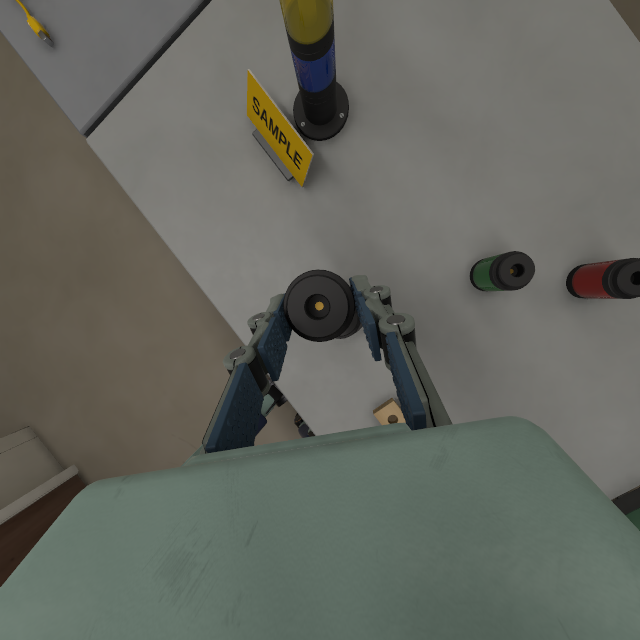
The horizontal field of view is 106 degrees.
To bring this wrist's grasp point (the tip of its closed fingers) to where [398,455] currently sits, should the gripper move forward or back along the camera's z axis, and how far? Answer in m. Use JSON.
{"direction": "back", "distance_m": 0.130}

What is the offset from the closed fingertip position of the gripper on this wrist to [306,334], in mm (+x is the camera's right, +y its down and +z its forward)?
(-10, 16, -10)

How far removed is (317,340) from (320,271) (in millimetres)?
47

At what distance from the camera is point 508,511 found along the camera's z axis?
31 millimetres

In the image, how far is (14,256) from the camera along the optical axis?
1349 mm

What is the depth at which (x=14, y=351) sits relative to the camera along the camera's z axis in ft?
4.64

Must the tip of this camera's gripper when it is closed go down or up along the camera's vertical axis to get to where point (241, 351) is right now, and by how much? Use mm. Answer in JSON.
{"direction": "down", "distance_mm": 22}

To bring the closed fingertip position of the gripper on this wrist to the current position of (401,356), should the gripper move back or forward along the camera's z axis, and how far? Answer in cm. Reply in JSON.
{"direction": "back", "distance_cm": 8.2}

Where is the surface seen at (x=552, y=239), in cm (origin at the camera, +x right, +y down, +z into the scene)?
(33.9, -11.8, 34.9)

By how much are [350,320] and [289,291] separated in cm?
4.6

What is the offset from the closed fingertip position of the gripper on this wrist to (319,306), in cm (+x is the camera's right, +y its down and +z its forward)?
(-0.1, -0.3, -0.2)

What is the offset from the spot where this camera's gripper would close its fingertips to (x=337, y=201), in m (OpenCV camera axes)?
(0.027, -0.179, 0.205)

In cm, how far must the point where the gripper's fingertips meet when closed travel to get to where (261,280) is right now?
25.7

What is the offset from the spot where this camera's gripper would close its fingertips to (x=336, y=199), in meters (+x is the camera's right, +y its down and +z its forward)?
(0.025, -0.182, 0.204)

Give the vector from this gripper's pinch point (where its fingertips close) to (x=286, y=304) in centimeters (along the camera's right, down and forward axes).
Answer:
(-2.3, -0.4, -1.0)

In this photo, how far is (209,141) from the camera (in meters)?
0.39

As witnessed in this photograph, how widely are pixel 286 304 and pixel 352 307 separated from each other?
4.4 centimetres

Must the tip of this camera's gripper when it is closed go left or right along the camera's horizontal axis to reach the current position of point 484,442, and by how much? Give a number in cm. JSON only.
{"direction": "right", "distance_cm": 2.6}

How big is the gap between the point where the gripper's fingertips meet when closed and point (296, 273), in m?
0.24

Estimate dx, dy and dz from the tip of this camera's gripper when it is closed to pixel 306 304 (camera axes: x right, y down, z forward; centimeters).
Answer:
(-1.0, -0.4, -0.8)
